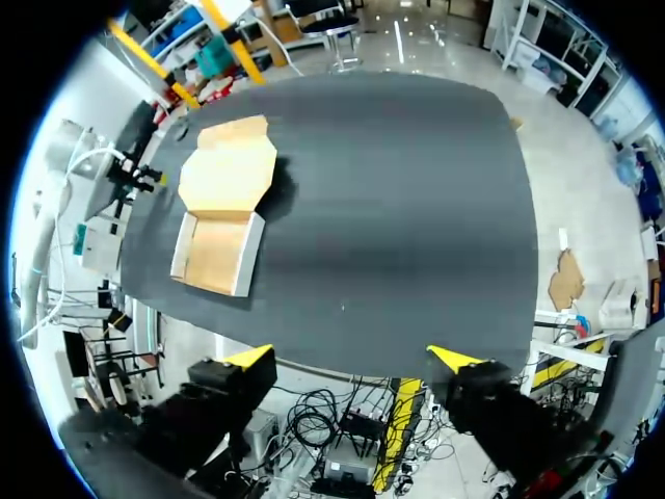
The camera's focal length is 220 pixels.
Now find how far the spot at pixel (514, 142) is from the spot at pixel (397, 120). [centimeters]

Going straight from the spot at pixel (397, 120) to the spot at pixel (514, 142) covers 28.6 centimeters.

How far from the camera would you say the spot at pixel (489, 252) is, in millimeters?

Along the camera's viewing axis, the spot at pixel (489, 252) is 312 millimeters out.

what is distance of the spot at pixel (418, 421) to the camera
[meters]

From the lens, the spot at pixel (418, 421) is about 0.923 meters away.

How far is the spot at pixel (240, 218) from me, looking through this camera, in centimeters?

Relative to the camera, the spot at pixel (240, 218) sits at a depth of 36.7 centimeters.

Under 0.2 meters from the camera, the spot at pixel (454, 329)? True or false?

False

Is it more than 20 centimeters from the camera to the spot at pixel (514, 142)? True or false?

True

